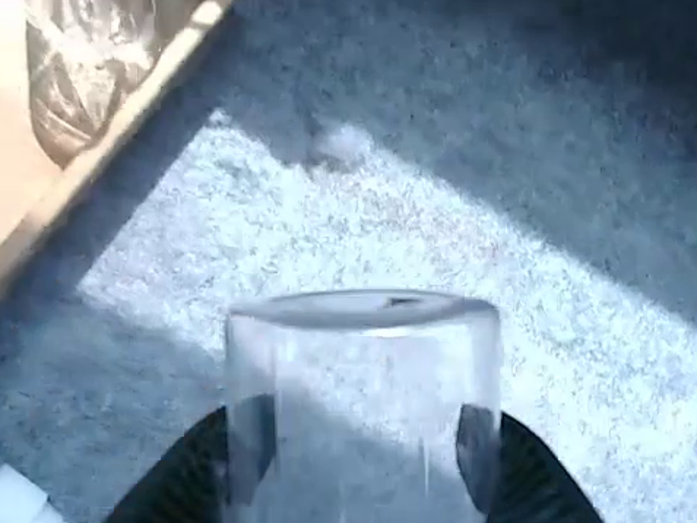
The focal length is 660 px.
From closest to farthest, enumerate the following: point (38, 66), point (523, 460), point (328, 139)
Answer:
point (523, 460)
point (38, 66)
point (328, 139)

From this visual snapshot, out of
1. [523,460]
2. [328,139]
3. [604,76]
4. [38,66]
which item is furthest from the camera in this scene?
[604,76]

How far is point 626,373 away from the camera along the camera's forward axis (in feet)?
0.889

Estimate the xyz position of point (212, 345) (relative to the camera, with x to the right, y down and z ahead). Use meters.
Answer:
(-0.047, 0.029, 0.229)

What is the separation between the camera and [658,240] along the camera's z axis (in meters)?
0.275

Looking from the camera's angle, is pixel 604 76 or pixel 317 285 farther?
pixel 604 76

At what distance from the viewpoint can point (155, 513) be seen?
9.2cm

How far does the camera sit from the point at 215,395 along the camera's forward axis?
22.9 cm

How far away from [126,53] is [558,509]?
0.191m

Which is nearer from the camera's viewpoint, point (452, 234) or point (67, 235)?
point (67, 235)

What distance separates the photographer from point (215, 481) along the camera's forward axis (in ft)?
0.336

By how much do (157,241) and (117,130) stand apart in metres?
0.050

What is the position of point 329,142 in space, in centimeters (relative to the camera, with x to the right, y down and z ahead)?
(-0.7, -4.3, 24.0)

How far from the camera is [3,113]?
8.39 inches

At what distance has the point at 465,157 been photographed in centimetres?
25.3

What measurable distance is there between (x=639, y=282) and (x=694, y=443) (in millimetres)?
78

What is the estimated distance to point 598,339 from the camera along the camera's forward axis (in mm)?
268

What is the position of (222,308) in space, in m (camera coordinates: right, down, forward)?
(-0.043, 0.017, 0.230)

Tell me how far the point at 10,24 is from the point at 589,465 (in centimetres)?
26.4

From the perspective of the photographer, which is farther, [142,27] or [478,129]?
[478,129]

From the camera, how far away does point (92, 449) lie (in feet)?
0.720

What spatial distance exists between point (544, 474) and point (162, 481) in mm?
58
